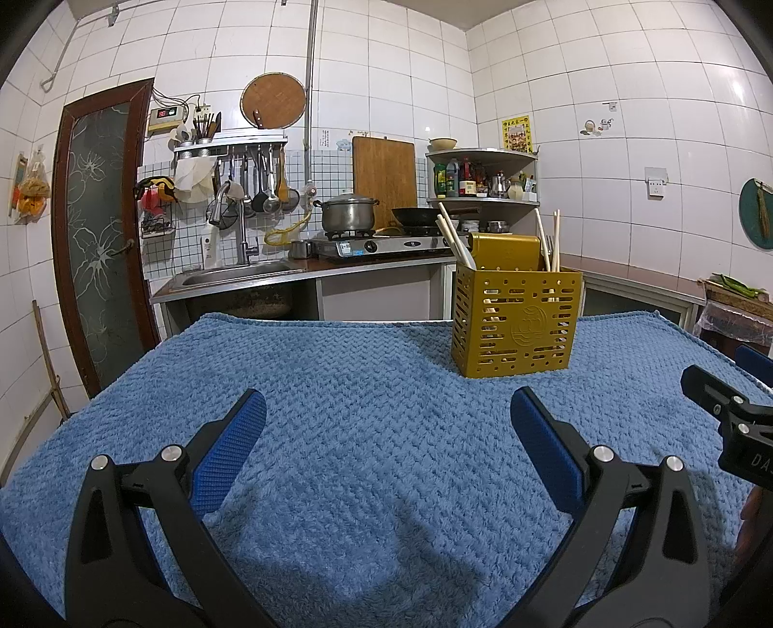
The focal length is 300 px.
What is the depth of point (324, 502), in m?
0.17
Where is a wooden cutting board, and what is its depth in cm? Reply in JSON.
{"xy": [385, 164], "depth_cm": 164.9}
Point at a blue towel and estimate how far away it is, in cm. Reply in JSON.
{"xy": [387, 495], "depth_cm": 18.1}
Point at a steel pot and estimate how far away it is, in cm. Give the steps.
Pixel: (347, 212)
Endpoints: (345, 193), (347, 231)
Size in pixels = √((347 - 345)² + (231 - 193)²) = 38 px
Real size ≈ 16.5 cm
Depth = focal length × real size / size in pixels = 300 × 16.5 / 38 = 130.3 cm
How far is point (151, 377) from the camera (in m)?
0.30
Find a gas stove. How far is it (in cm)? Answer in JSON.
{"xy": [379, 245], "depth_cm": 121.6}
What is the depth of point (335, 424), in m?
0.26
